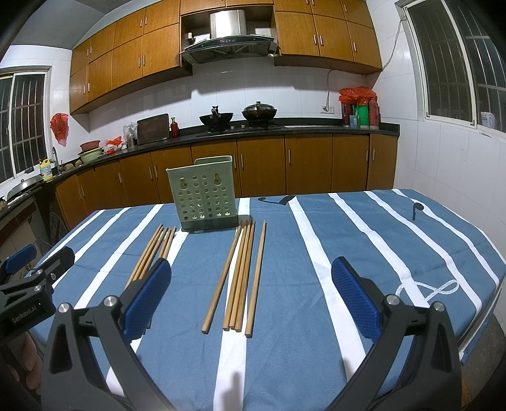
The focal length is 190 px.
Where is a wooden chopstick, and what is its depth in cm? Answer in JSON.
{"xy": [252, 309], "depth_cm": 22.4}
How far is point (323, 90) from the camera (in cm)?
179.6
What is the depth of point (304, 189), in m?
1.664
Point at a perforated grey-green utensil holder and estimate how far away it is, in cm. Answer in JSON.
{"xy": [202, 187], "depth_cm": 38.2}
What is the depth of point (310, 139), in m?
1.488
